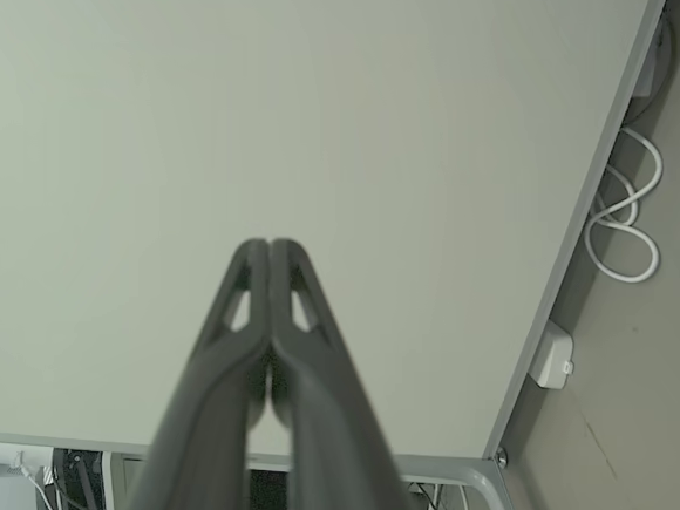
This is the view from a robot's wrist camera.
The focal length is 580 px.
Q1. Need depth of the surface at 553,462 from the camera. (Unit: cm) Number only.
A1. 98.4

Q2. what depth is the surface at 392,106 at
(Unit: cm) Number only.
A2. 71.5

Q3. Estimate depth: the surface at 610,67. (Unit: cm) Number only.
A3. 72.0

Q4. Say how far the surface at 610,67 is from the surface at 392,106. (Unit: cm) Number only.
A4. 26.6

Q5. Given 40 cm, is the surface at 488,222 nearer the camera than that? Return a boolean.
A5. False

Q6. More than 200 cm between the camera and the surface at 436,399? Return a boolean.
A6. False

